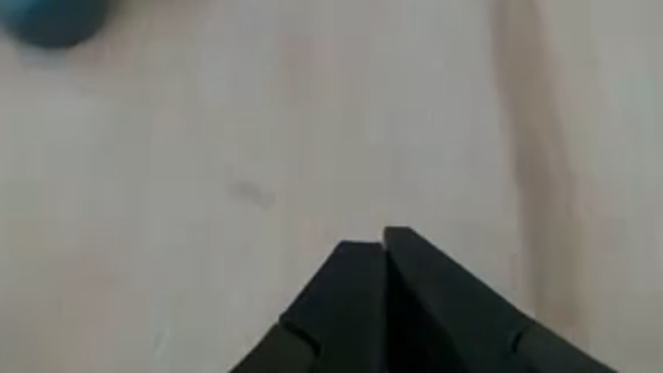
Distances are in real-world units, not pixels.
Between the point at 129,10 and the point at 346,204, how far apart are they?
7.8 centimetres

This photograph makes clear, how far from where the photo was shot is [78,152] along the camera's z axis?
6.85 inches

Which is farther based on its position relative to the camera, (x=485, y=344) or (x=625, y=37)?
(x=625, y=37)

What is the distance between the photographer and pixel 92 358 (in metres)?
0.158

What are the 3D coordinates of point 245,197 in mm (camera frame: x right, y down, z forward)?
(-19, 2, 159)

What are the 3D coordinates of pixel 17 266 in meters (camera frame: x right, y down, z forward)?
(-0.073, 0.018, 0.170)

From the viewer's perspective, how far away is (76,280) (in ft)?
0.539

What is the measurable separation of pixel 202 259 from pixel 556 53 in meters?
0.085

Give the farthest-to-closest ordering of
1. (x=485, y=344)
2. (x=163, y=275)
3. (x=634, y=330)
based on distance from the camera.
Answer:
(x=163, y=275), (x=634, y=330), (x=485, y=344)

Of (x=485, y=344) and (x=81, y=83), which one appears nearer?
(x=485, y=344)

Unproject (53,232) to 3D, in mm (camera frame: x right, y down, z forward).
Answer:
(-64, 10, 170)

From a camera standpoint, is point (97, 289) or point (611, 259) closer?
point (611, 259)

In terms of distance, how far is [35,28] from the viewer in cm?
17.3

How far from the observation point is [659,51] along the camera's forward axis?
0.144 metres

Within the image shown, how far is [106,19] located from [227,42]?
1.40 inches

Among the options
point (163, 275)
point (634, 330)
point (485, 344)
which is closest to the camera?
point (485, 344)

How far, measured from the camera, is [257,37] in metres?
0.170

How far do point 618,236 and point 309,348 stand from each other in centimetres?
8.6

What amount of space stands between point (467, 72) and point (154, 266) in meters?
0.078

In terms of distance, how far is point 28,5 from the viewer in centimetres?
16.9

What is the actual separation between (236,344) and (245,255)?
0.018m

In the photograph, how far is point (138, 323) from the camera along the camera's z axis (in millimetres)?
158

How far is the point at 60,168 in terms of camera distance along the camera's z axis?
0.571 ft
